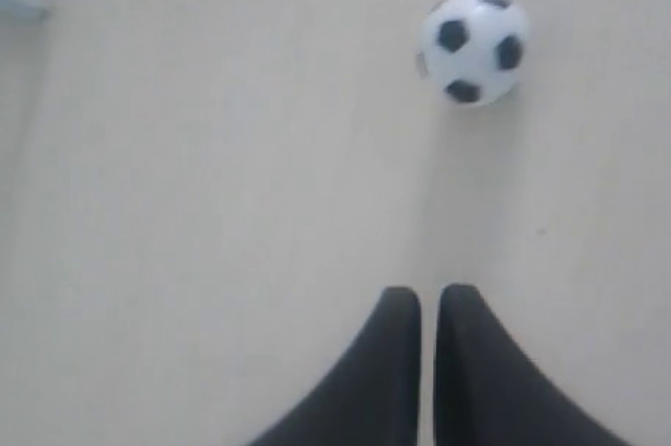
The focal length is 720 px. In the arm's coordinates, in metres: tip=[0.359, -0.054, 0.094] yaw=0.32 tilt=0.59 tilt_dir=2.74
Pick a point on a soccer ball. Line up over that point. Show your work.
Soccer ball: pixel (473, 35)
Going straight down, the gripper lands at: (598, 293)
Error right in the picture ≈ -0.028 m
Error up in the picture ≈ 0.076 m
Picture right, in the arm's axes = (cos(yaw), sin(yaw)) = (cos(0.32), sin(0.32)) = (0.949, 0.315)
Picture up, in the arm's axes = (-sin(yaw), cos(yaw)) = (-0.315, 0.949)
Move = error right · picture right + error up · picture up = -0.028 · (0.949, 0.315) + 0.076 · (-0.315, 0.949) = (-0.051, 0.063) m
Goal = tip + move = (0.359, -0.054) + (-0.051, 0.063) = (0.308, 0.009) m
Distance to move = √((-0.051)² + 0.063²) = 0.081 m
Lined up before the move (within 0.02 m)? 0.081 ≥ 0.02, so no
